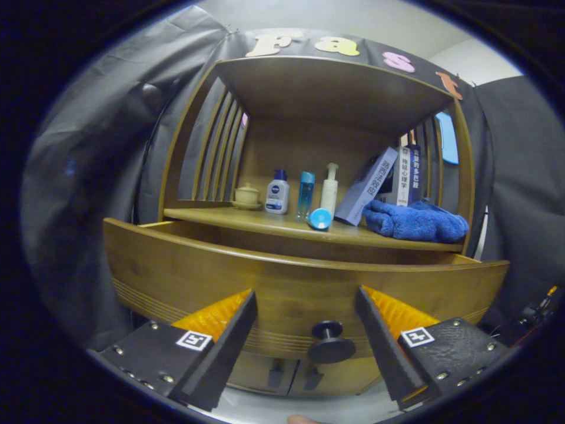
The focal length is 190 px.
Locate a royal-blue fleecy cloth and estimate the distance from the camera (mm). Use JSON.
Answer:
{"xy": [418, 222], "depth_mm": 241}

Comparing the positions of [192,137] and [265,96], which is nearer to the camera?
[265,96]

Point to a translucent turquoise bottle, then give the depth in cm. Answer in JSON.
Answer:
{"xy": [305, 195], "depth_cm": 53.8}

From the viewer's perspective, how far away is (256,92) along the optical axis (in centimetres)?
42.6

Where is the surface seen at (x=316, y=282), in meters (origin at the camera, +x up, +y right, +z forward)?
(-0.064, 0.026, 0.141)

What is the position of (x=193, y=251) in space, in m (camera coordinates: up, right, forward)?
(-0.039, -0.079, 0.154)

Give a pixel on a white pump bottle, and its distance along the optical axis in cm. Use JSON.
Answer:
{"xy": [329, 189], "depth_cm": 54.0}

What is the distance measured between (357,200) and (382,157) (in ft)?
0.497

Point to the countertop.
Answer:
(256,221)

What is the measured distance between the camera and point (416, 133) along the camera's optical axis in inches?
16.66

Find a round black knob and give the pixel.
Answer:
(331, 344)

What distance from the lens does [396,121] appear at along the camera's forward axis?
0.447 m

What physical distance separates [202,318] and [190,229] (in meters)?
0.251

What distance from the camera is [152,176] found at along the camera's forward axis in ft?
1.876

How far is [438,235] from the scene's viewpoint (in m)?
0.235

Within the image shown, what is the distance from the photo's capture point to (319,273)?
0.140 m

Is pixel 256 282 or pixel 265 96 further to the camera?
pixel 265 96

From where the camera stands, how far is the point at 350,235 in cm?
25.9

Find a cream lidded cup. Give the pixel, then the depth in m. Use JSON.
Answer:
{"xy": [247, 195], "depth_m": 0.520}

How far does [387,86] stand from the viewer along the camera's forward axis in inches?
11.66

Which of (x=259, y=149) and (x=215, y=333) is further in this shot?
(x=259, y=149)

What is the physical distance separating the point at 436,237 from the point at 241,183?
0.576 metres

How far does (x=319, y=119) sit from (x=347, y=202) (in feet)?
1.091
